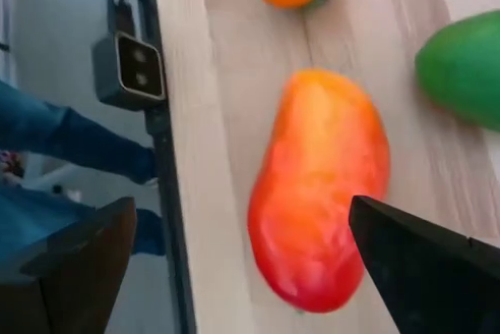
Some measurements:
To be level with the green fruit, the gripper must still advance 3.9 cm.
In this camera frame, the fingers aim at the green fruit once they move up.
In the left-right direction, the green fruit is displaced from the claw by 9.5 cm to the right.
